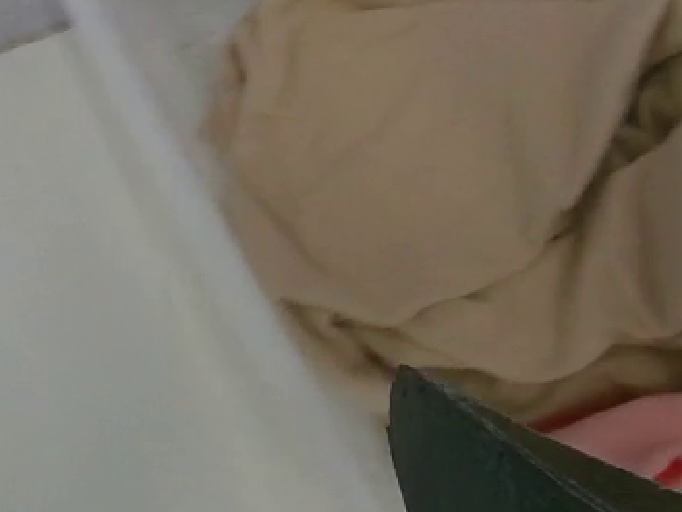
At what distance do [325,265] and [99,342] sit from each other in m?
0.126

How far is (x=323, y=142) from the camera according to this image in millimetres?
333

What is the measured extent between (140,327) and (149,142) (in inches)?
4.39

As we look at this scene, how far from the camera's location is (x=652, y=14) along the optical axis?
0.973 ft

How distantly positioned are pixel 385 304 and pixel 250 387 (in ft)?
0.312

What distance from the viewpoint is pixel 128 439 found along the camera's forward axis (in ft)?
1.144

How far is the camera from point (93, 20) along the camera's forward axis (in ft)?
1.018

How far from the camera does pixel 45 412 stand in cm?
35.0

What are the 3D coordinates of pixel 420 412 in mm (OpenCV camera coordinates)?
(12, 25, 139)

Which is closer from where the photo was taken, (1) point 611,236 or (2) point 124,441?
(1) point 611,236

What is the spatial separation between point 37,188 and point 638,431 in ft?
0.916

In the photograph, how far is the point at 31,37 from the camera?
1.442 feet

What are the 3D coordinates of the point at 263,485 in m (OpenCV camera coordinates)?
(-0.033, 0.096, 0.345)

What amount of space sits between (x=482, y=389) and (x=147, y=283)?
0.156 m

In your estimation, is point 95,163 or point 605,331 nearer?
point 605,331

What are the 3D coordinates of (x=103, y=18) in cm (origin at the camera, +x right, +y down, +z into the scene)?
(-9.1, -9.2, 31.3)

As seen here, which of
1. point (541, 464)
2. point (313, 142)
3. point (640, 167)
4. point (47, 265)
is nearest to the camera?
point (541, 464)

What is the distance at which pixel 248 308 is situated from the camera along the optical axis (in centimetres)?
26.6

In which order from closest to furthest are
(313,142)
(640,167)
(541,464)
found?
(541,464), (640,167), (313,142)

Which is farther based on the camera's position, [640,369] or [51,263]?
[51,263]

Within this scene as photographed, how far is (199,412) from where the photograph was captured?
1.167 ft

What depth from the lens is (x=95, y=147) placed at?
1.338 ft

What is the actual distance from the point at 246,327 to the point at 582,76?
144 mm
